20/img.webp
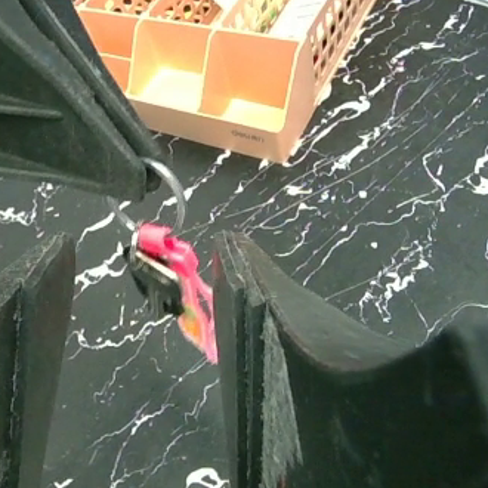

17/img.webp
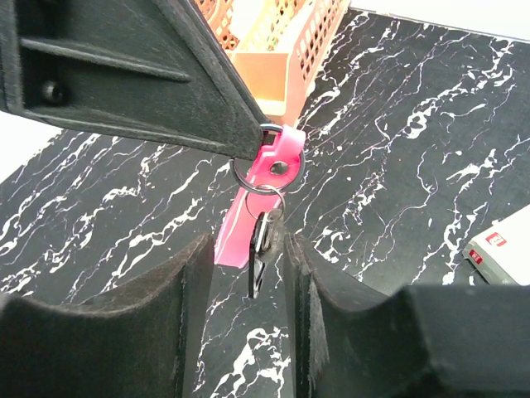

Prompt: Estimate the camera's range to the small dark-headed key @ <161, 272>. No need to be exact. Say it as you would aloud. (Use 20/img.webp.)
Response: Twenty centimetres

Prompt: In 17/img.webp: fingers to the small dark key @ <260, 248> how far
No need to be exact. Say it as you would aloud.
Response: One centimetre

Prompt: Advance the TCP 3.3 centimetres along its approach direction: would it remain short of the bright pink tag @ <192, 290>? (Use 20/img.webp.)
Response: No

